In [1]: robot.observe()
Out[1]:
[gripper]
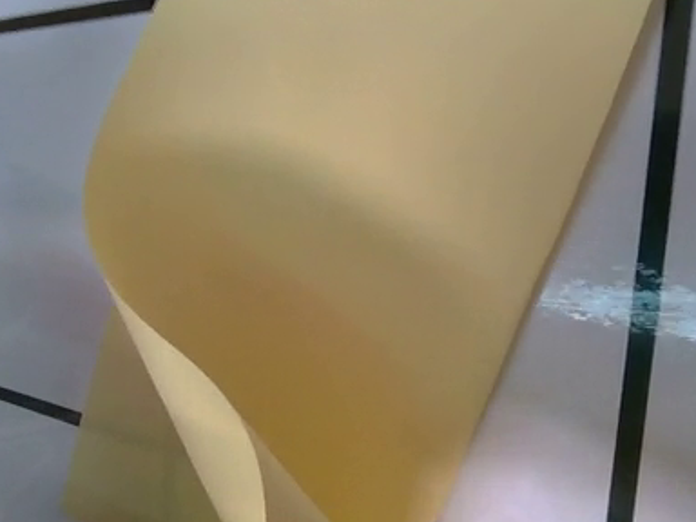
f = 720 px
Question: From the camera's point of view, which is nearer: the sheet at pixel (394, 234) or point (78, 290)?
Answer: the sheet at pixel (394, 234)

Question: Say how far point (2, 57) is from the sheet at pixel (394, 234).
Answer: 5.1 in

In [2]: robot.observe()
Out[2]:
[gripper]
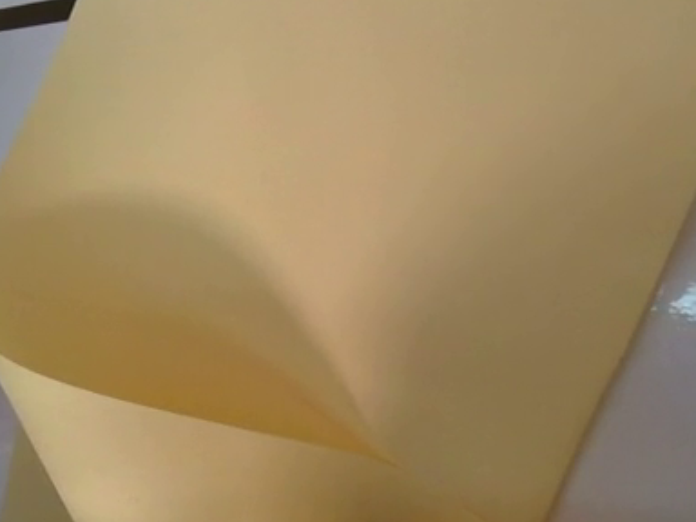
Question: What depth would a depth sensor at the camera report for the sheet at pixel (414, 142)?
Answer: 3.5 in

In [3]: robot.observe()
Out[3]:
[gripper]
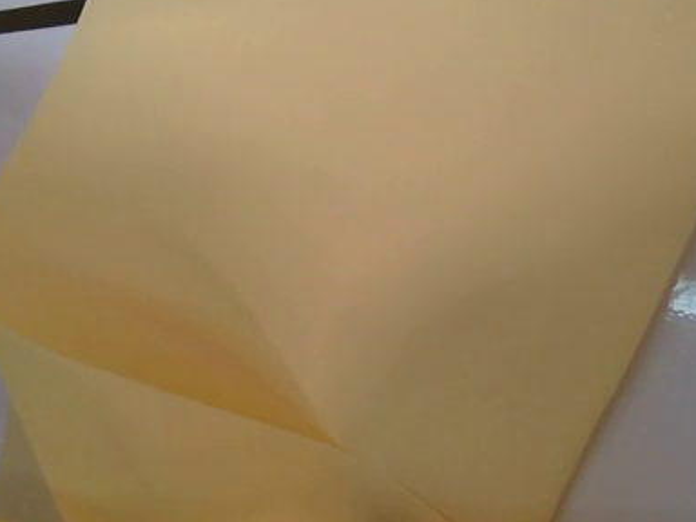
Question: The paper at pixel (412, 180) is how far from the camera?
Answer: 3.5 in

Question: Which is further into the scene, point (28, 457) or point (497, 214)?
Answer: point (28, 457)

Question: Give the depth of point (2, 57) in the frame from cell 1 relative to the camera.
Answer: 7.7 in

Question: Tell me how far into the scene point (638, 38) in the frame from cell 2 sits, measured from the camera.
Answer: 3.0 in

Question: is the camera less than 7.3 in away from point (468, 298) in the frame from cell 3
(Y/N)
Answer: Y

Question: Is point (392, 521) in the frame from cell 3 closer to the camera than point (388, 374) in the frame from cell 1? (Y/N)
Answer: Y

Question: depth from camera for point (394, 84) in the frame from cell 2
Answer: 3.6 in

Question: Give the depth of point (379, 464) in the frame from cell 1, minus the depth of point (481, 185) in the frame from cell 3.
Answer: 1.8 in

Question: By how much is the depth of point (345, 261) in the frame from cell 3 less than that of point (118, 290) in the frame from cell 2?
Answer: 1.0 in

